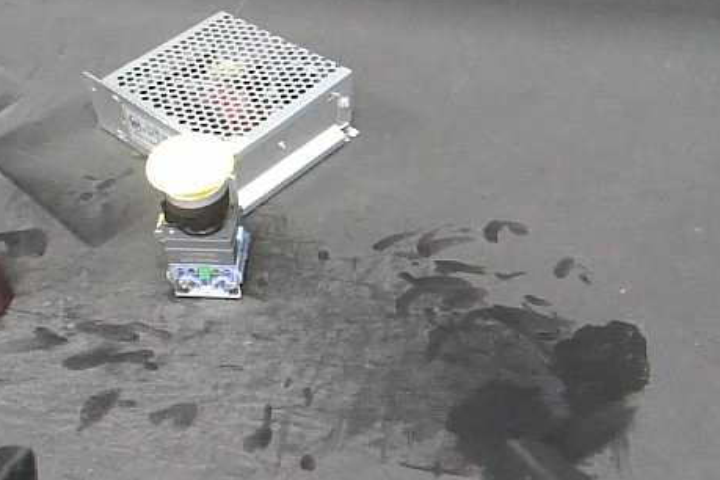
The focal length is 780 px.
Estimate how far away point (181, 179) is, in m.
0.329
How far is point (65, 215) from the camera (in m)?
0.431
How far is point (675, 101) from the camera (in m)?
0.455
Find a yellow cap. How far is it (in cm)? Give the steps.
Position in the image: (190, 165)
Edges: (146, 164), (234, 164)
Size in pixels = 234 - 146 = 88 px
Actual size: about 3.8 cm
Distance = focal length * actual size / size in pixels = 780 * 3.8 / 88 = 33.7 cm
